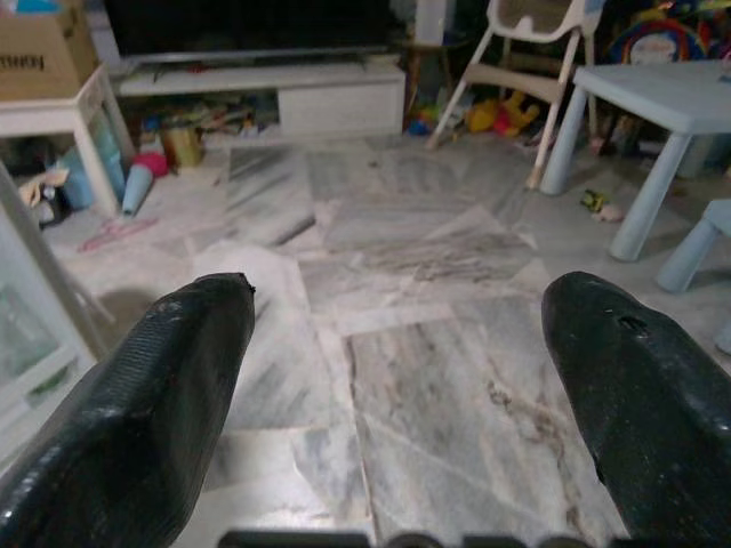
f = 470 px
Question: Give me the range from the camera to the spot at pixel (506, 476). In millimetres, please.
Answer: 911

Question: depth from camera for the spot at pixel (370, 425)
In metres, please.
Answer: 0.995

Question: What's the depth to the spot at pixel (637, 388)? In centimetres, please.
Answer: 6.9

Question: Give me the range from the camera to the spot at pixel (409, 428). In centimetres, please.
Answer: 98.9

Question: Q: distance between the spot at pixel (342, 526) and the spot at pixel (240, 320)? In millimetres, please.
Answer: 869

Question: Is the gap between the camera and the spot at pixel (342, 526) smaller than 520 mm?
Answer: No.

